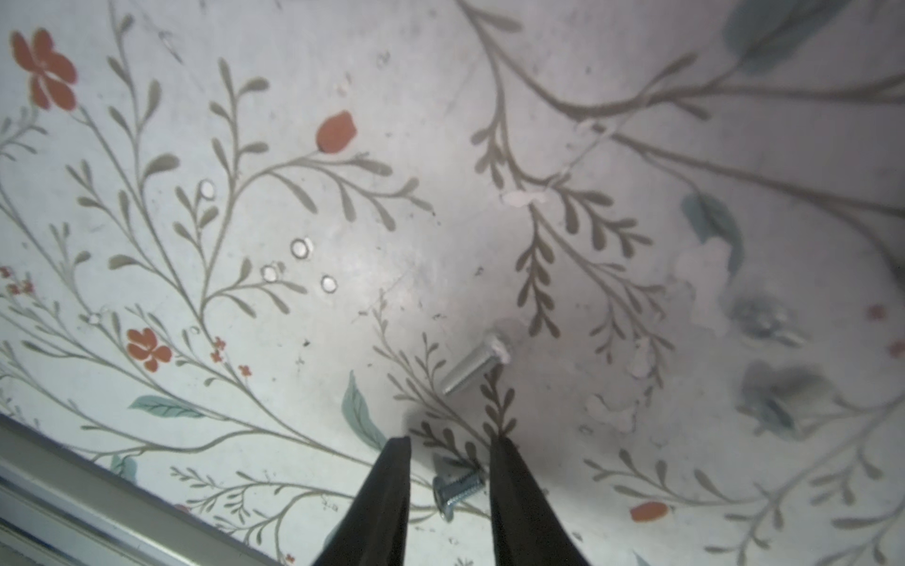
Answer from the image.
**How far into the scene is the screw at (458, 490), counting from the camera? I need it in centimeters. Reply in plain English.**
Looks like 10.1 cm.

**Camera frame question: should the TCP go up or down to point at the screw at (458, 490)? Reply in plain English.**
The answer is down.

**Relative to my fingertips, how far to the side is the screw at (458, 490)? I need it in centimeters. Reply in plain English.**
Probably 0.3 cm to the right.

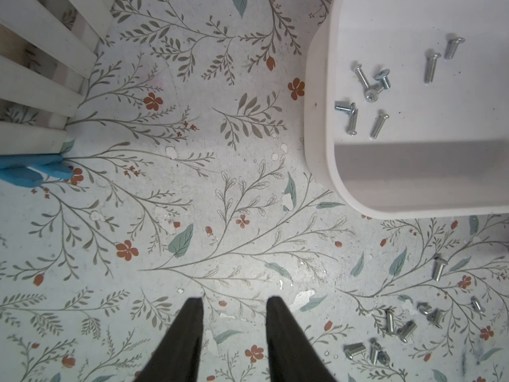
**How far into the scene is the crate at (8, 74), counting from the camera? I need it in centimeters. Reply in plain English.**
Looks like 11.3 cm.

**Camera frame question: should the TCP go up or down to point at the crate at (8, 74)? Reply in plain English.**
The answer is up.

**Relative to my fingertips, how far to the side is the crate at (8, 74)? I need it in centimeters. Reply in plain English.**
Probably 12.0 cm to the left.

